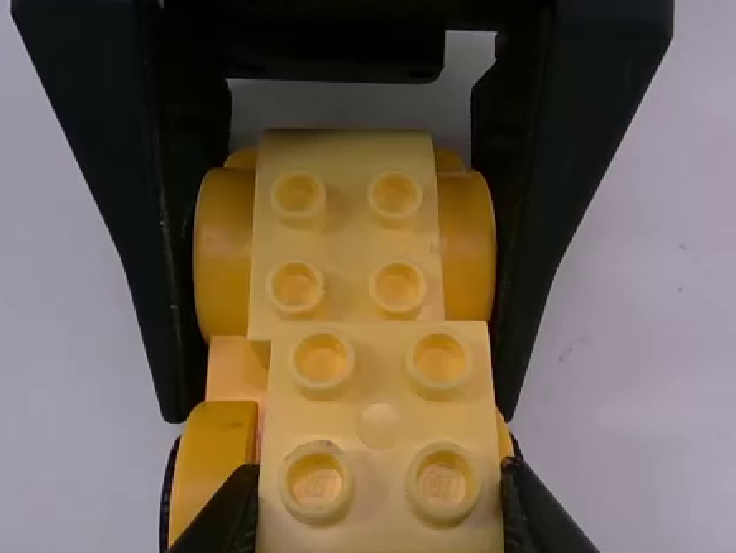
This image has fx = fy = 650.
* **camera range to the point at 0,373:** 14cm
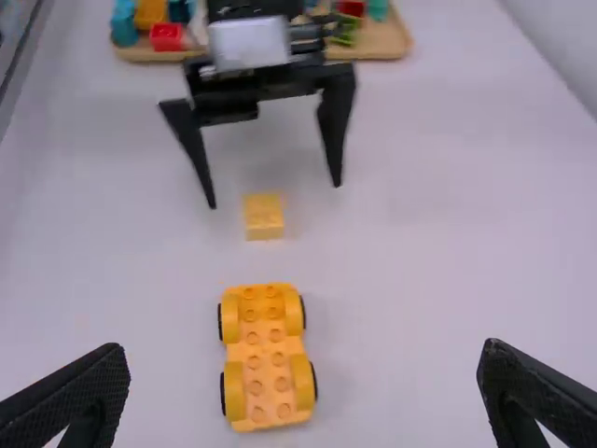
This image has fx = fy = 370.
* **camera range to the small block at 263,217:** 30cm
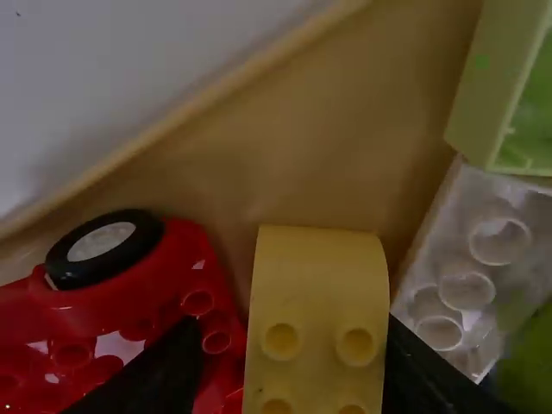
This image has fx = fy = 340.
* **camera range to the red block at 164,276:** 8cm
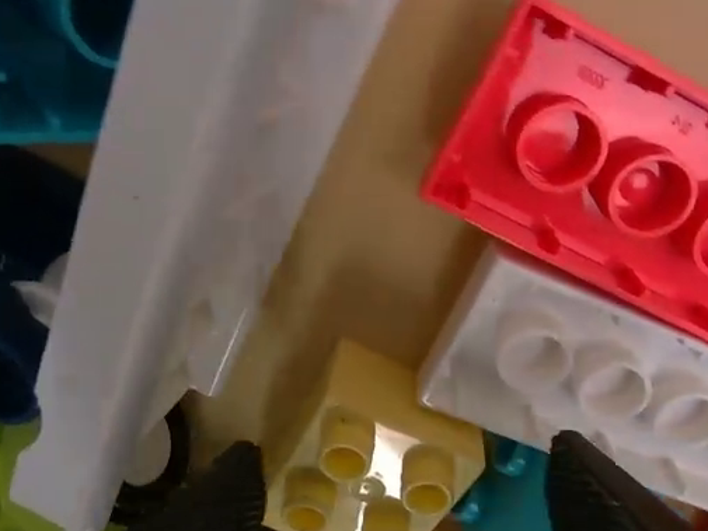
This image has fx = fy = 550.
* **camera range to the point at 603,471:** 7cm
